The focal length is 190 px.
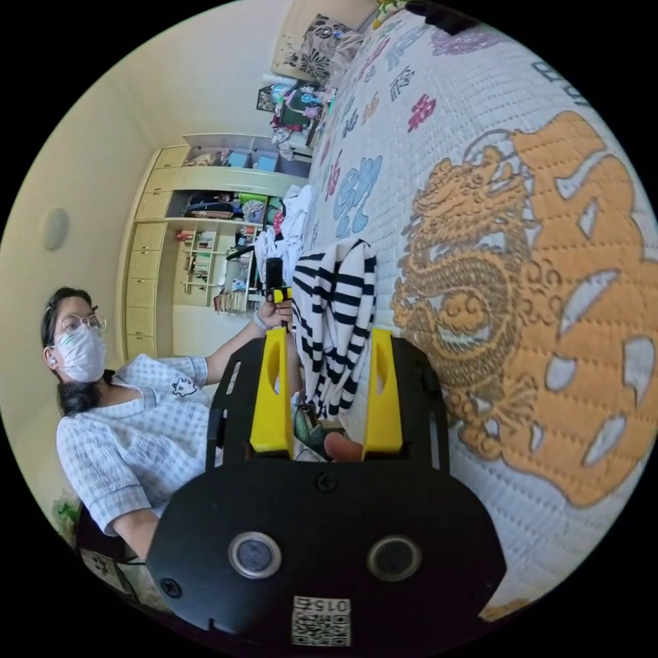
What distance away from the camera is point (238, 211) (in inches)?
80.31

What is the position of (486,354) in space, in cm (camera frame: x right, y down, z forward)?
(6.9, 0.9, 6.8)

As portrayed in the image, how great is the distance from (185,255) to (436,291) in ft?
10.937

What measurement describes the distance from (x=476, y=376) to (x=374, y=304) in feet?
0.356

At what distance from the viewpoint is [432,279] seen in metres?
0.103

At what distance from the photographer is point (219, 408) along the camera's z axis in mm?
69

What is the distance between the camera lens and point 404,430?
6.3 centimetres

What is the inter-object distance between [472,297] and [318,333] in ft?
0.411

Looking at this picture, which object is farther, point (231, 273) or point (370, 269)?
point (231, 273)

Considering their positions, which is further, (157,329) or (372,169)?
(157,329)

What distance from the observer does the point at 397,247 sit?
13.7 cm

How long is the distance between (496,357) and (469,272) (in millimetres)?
42

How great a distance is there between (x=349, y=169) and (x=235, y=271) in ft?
8.808

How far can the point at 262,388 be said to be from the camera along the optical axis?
7.8 centimetres

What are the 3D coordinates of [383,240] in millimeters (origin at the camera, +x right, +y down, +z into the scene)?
(48, -84, 157)

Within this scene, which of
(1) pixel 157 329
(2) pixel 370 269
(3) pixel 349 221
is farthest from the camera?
(1) pixel 157 329

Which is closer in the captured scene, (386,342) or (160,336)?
(386,342)

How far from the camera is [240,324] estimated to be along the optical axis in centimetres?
275.4

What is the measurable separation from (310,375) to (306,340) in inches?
1.41

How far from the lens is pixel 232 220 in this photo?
6.571 ft

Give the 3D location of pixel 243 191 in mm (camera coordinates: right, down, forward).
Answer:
(-1077, -1786, 1892)

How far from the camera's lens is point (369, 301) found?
155mm

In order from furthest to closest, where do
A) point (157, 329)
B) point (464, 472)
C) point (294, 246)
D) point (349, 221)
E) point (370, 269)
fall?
point (157, 329), point (294, 246), point (349, 221), point (370, 269), point (464, 472)
